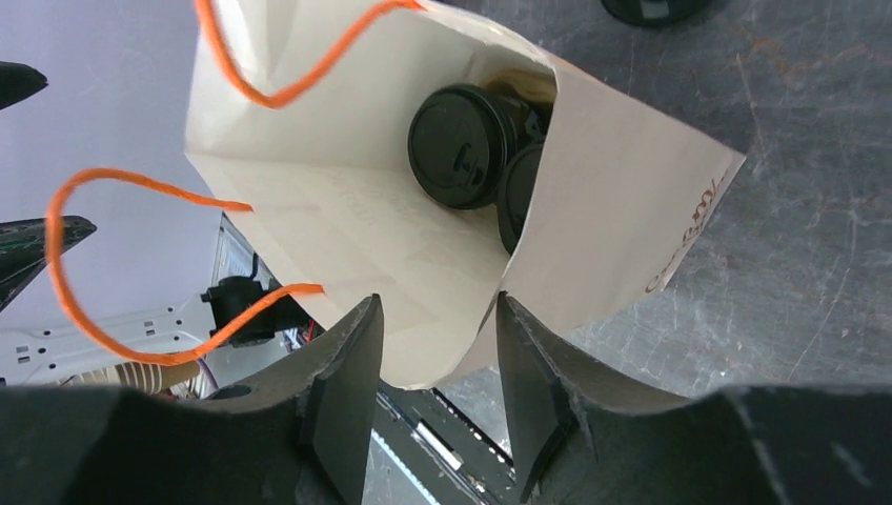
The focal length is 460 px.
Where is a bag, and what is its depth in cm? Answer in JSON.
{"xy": [348, 230], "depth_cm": 25.5}
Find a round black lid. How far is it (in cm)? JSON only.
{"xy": [457, 142], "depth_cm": 31.8}
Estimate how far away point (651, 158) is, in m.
0.177
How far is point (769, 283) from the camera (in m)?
0.304
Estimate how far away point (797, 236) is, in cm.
29.2
